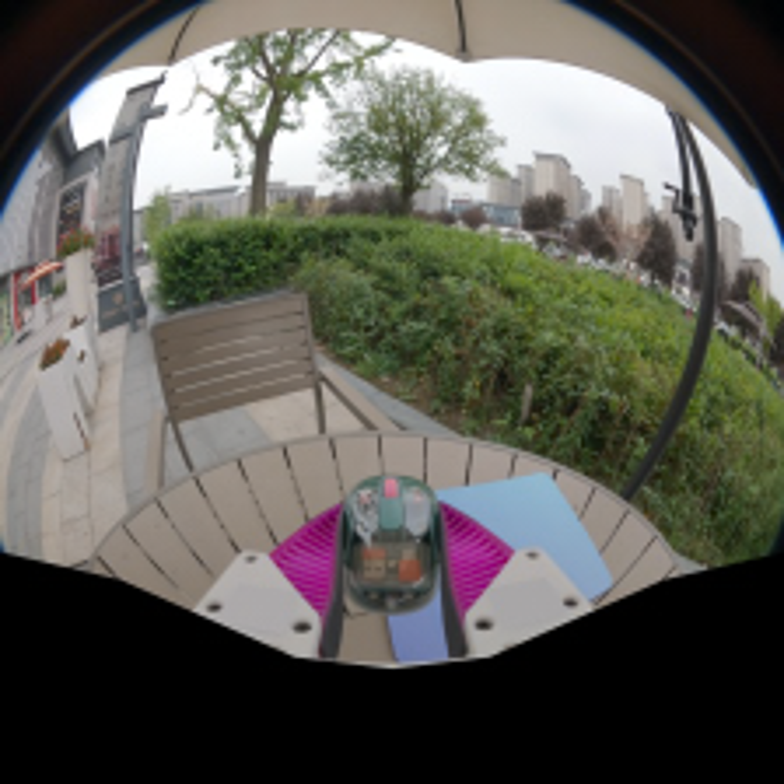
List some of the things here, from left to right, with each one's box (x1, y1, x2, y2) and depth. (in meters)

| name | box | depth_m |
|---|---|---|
| wooden slat chair | [91, 430, 679, 665] | 0.255 |
| wooden slat chair | [147, 290, 399, 494] | 0.732 |
| green tree | [182, 203, 220, 220] | 3.480 |
| light blue folder | [388, 472, 612, 662] | 0.341 |
| green tree | [462, 206, 486, 231] | 5.050 |
| green tree | [522, 192, 567, 231] | 4.088 |

